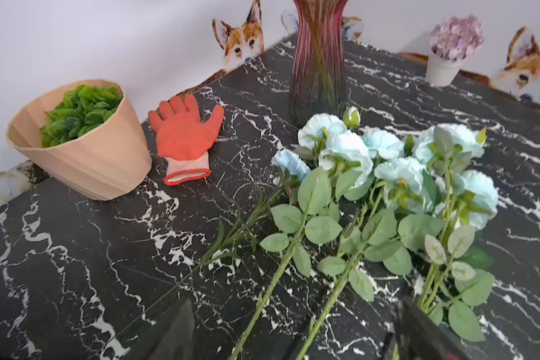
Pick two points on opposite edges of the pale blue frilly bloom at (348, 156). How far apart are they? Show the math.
True span ≈ 6.9 cm
Opposite edges: (326, 142), (371, 171)
Span in pixels = √((371 − 326)² + (171 − 142)²) = 54 px
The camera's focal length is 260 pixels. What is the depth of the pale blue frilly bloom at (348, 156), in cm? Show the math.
Distance from the camera = focal length × true span ÷ span in pixels = 260 × 6.9 ÷ 54 = 33.2 cm
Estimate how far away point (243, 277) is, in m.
0.312
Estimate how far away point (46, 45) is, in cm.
37.6
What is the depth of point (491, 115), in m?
0.470
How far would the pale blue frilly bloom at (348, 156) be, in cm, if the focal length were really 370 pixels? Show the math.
Distance from the camera = focal length × true span ÷ span in pixels = 370 × 6.9 ÷ 54 = 47.3 cm
